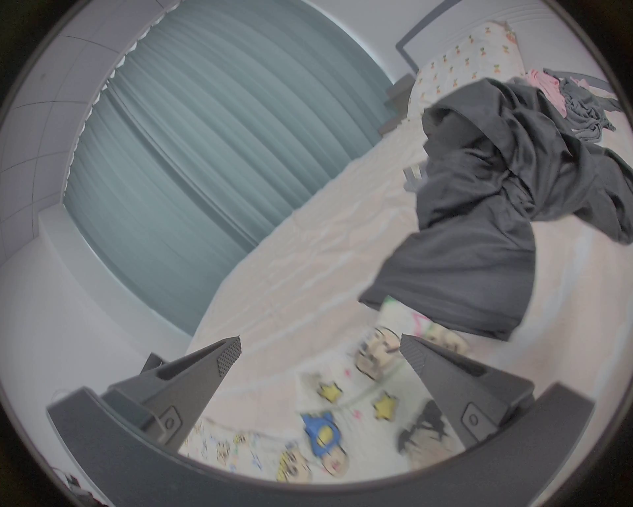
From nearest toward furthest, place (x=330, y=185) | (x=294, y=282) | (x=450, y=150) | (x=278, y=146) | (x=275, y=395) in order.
1. (x=450, y=150)
2. (x=275, y=395)
3. (x=294, y=282)
4. (x=330, y=185)
5. (x=278, y=146)

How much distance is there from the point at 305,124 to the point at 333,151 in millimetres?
274

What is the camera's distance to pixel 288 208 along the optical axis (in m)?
1.247

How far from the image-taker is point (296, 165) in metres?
1.121

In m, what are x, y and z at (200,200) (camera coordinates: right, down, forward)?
(-0.894, -0.412, 1.127)

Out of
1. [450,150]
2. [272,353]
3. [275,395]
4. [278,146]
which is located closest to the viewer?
[450,150]

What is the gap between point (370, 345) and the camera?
14.6 cm

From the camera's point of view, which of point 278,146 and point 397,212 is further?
point 278,146

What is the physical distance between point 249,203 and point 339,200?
2.963 feet

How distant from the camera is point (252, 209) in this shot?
121.9cm

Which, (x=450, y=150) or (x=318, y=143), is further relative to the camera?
(x=318, y=143)

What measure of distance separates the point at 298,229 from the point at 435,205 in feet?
1.659

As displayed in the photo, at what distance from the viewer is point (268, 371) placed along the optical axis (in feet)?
0.695

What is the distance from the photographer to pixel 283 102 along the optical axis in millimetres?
918

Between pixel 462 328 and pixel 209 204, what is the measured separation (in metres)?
1.468

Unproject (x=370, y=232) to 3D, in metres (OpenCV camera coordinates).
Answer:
(0.091, -0.036, 0.280)

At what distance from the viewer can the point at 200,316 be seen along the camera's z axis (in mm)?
1643

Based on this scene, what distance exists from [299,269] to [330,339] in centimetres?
21.0

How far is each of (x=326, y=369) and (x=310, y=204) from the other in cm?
77.5

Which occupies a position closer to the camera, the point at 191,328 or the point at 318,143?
the point at 318,143

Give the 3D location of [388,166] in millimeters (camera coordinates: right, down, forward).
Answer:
(211, -255, 443)

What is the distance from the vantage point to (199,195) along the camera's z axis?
1.111 metres

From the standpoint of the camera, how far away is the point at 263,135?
1005 mm
